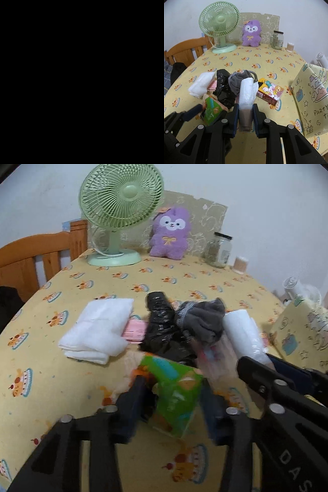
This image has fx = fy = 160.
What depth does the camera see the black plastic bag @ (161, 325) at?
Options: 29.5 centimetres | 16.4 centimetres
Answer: 16.4 centimetres
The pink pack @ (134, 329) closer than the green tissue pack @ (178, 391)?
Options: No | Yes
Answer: No
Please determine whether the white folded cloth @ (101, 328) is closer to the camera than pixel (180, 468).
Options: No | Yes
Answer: No
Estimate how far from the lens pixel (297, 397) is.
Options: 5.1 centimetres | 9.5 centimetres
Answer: 5.1 centimetres
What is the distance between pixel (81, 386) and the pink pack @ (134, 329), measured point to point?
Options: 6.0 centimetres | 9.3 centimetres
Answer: 9.3 centimetres
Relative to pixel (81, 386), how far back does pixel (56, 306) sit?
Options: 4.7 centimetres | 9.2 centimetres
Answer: 9.2 centimetres
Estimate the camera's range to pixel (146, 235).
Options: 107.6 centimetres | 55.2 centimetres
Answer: 55.2 centimetres
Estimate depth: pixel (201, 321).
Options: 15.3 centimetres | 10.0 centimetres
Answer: 15.3 centimetres
